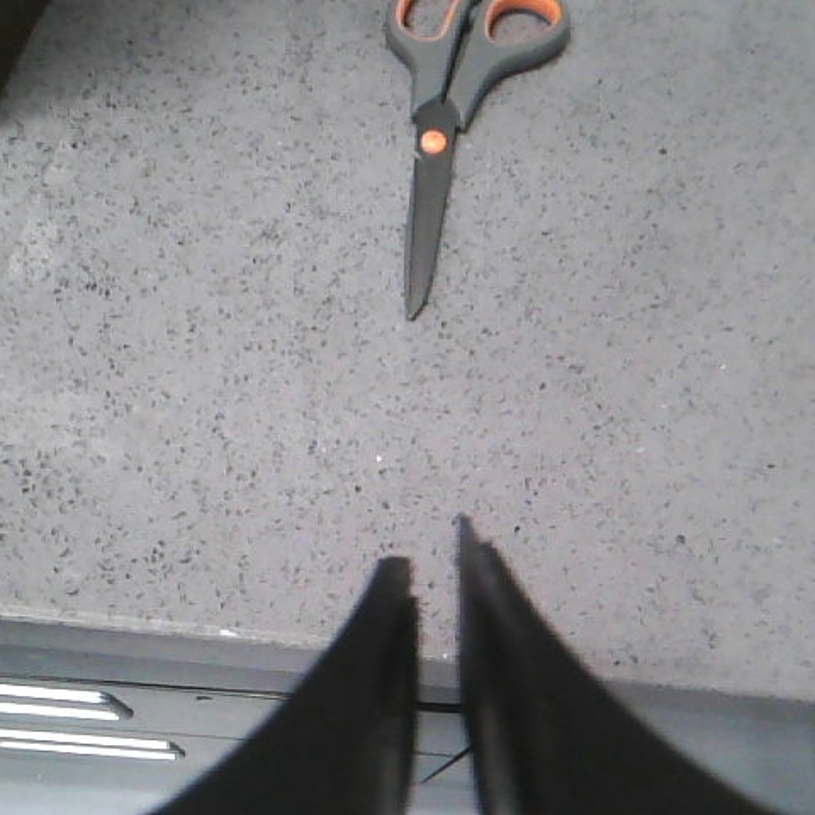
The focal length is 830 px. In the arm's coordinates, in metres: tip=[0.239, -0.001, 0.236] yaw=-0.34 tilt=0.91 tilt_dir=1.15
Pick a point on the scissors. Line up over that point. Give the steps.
Scissors: at (457, 63)
Where the gripper would land: (447, 623)
Offset right in the image ≈ 0.021 m
Offset up in the image ≈ 0.271 m
Image right, in the arm's axes = (cos(yaw), sin(yaw)) = (cos(-0.34), sin(-0.34)) = (0.943, -0.333)
Image up, in the arm's axes = (-sin(yaw), cos(yaw)) = (0.333, 0.943)
Move = offset right * image right + offset up * image up = 0.021 * (0.943, -0.333) + 0.271 * (0.333, 0.943) = (0.110, 0.249) m
Target = tip + move = (0.239, -0.001) + (0.110, 0.249) = (0.349, 0.248) m
Distance to move = sqrt(0.110^2 + 0.249^2) = 0.272 m
Lined up before the move (within 0.02 m)? 0.272 >= 0.02, so no
